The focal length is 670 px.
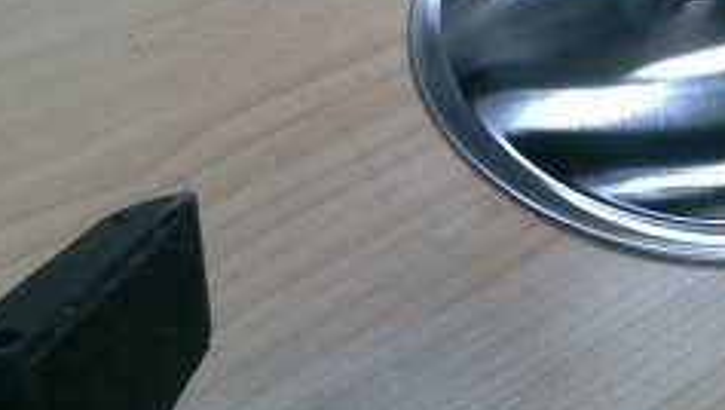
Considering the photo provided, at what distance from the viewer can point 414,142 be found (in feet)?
0.566

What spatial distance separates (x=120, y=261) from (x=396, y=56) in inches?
4.94

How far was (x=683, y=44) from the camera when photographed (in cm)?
16.5

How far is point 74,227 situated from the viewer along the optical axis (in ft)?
0.562

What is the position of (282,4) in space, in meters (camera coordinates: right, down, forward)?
(-0.024, -0.061, 0.204)

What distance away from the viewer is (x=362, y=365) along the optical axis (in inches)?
5.68

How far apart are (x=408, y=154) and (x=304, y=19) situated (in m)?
0.059

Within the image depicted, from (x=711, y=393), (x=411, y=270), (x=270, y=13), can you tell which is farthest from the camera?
(x=270, y=13)

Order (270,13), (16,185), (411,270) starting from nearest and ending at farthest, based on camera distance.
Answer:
(411,270)
(16,185)
(270,13)

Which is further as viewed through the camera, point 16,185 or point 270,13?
point 270,13

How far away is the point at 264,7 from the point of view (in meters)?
0.204

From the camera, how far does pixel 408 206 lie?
163mm

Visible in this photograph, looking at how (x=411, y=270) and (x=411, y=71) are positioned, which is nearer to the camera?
(x=411, y=270)

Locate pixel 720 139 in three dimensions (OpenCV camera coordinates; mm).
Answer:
(89, -16, 155)

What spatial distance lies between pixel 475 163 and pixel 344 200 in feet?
0.111

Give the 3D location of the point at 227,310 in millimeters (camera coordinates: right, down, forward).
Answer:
(-30, 24, 155)

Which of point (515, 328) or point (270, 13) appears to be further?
point (270, 13)

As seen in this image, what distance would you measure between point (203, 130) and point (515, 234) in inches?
3.43

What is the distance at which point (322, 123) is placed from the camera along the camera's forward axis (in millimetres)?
179

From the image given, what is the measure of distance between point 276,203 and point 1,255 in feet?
0.218

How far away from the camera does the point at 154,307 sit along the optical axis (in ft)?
0.277

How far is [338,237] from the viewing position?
0.161m

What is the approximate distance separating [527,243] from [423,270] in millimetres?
25
